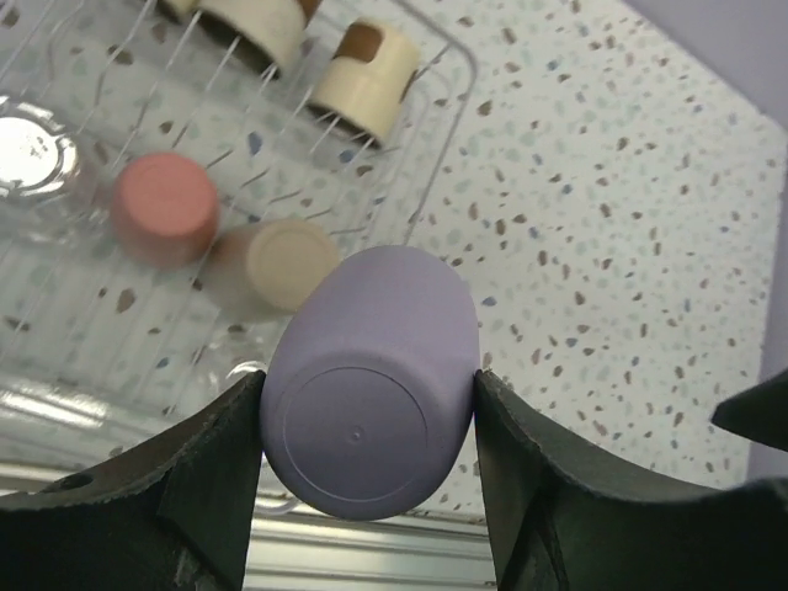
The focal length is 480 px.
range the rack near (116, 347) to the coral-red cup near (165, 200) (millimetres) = 166
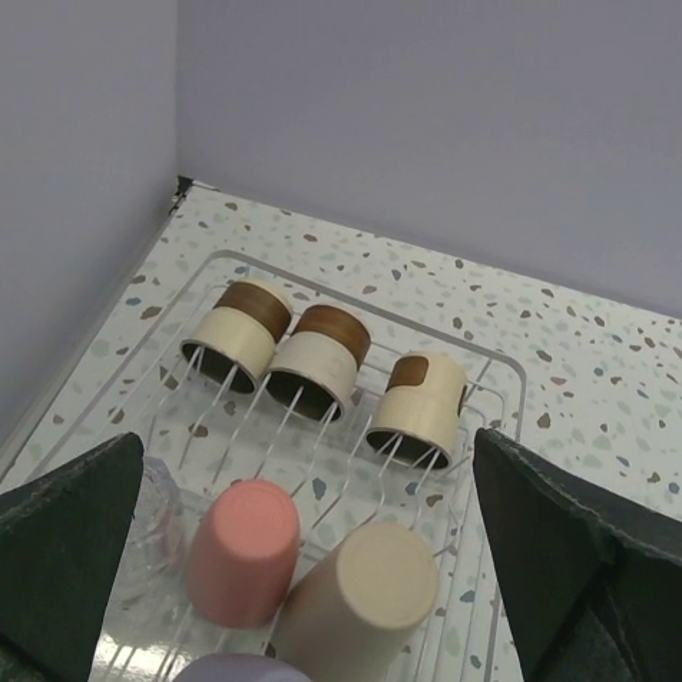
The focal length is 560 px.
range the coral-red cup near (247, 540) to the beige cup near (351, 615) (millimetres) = 73
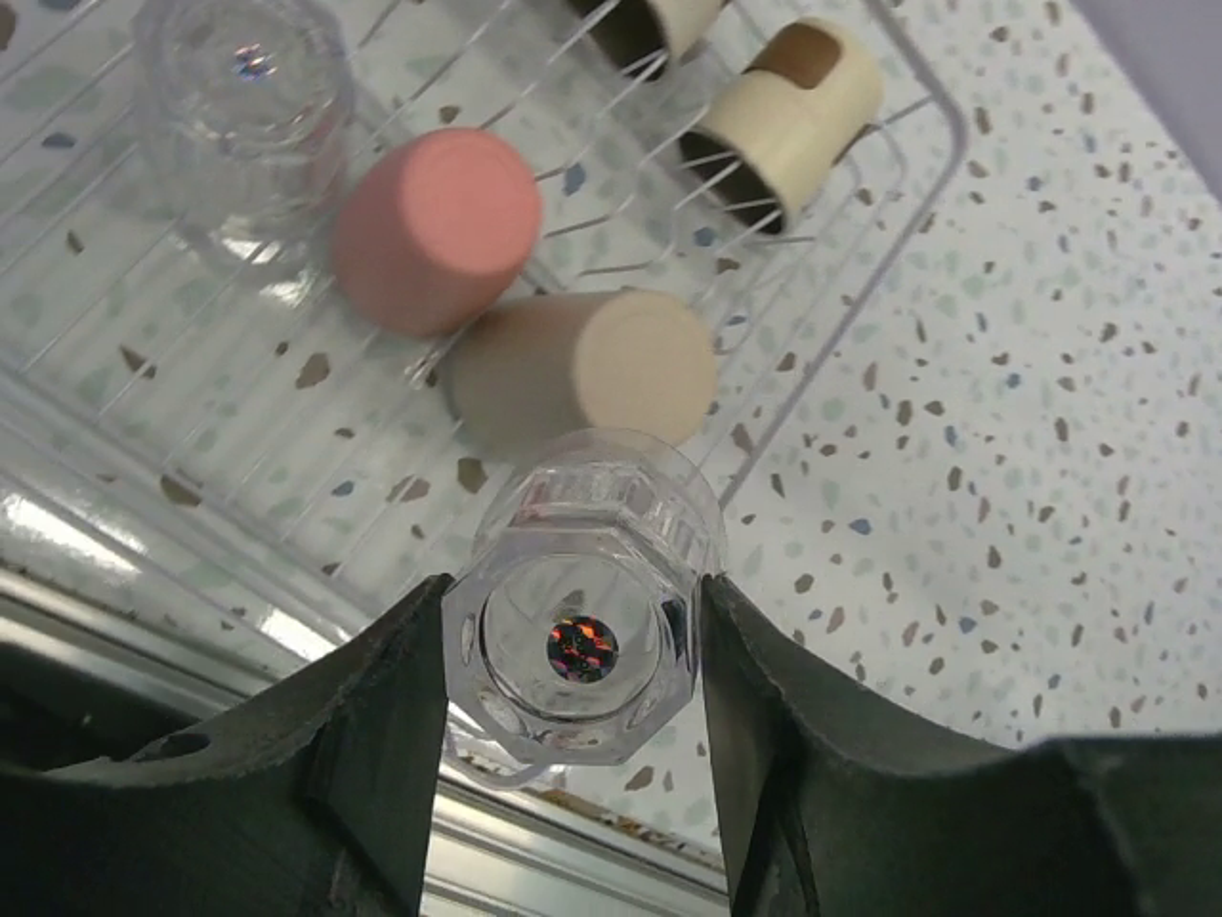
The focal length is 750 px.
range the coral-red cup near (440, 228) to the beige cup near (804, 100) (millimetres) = 202
